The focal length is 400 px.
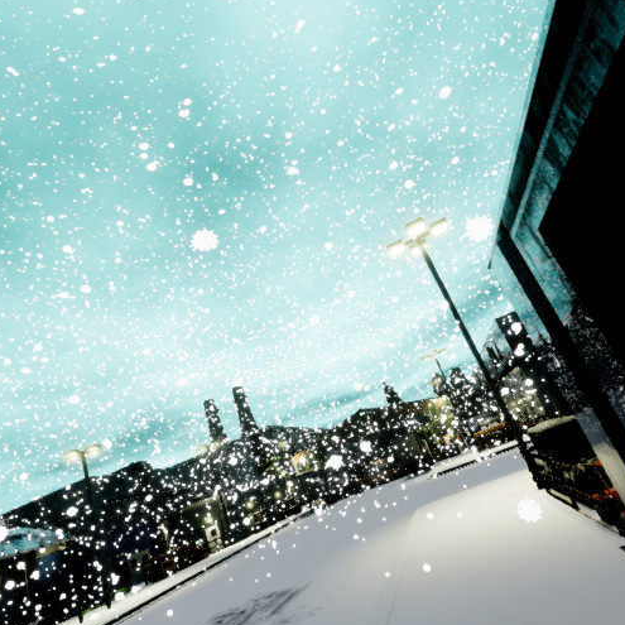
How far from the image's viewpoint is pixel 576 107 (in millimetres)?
3599

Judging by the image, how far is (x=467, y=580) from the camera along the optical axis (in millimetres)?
6851

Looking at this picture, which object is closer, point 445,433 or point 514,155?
point 514,155

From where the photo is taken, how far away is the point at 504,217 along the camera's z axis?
222 inches

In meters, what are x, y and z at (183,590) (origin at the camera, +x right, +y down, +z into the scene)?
(-7.13, 15.46, 21.08)

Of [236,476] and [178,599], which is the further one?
[236,476]

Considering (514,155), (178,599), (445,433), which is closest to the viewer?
(514,155)

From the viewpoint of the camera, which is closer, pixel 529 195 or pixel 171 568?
pixel 529 195

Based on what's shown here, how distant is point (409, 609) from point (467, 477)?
63.2 feet

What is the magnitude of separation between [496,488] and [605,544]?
951 centimetres

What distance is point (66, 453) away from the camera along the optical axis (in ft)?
84.3

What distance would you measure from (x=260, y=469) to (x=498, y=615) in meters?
57.2

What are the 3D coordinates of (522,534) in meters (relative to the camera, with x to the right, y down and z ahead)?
(4.52, 4.82, 8.25)

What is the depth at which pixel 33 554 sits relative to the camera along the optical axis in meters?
34.9

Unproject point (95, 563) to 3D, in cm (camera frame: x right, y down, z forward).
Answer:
(-466, 542, 824)

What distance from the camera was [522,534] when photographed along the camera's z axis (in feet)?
27.1

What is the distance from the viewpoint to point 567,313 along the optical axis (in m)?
5.41

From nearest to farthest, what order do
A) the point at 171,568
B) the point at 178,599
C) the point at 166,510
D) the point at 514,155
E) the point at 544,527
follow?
1. the point at 514,155
2. the point at 544,527
3. the point at 178,599
4. the point at 171,568
5. the point at 166,510

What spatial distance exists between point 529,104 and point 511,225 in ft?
8.05

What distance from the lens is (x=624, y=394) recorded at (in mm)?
4765

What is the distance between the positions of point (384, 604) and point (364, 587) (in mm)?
2925

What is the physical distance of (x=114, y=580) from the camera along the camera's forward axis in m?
8.82

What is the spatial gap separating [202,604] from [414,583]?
1174 cm
